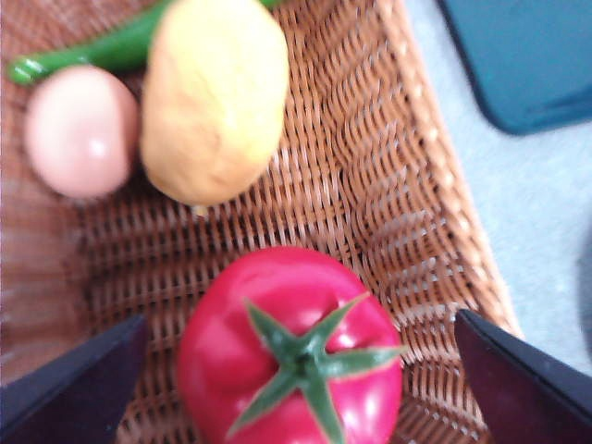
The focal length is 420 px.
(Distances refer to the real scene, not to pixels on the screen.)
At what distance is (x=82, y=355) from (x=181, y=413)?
0.342ft

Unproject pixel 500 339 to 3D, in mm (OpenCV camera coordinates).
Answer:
(48, 28, 101)

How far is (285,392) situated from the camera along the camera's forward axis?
125 mm

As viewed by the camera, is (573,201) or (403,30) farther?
(573,201)

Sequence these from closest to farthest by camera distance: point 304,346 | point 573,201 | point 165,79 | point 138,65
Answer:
1. point 304,346
2. point 165,79
3. point 138,65
4. point 573,201

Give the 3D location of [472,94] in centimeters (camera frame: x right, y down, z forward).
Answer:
(10.5, -8.0, 26.3)

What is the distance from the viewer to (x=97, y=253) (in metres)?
0.196

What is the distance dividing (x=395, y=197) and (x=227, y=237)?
83 millimetres

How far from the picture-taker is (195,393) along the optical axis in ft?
0.438

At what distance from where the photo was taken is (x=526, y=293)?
0.767ft

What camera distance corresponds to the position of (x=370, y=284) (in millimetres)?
213

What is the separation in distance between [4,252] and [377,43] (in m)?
0.178

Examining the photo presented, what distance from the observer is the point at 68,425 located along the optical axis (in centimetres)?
8.9

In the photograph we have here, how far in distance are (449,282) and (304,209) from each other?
0.080 metres

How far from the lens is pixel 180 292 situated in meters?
0.198

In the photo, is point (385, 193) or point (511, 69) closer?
point (385, 193)

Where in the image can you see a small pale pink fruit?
(82,129)

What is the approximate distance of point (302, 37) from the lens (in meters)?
0.243
